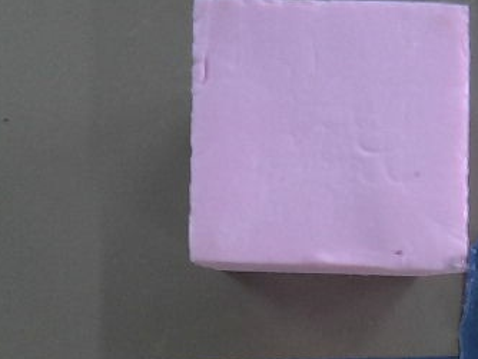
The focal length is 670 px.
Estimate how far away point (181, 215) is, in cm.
20.5
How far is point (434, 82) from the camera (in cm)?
14.9
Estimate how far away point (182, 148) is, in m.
0.205
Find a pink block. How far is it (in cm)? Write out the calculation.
Position in the image: (331, 103)
Edge pixels: (193, 134), (467, 138)
Apparent size = √((467 - 193)² + (138 - 134)²) = 274 px
Actual size ≈ 6.1 cm
Depth = focal length · actual size / apparent size = 670 · 6.1 / 274 = 14.9 cm
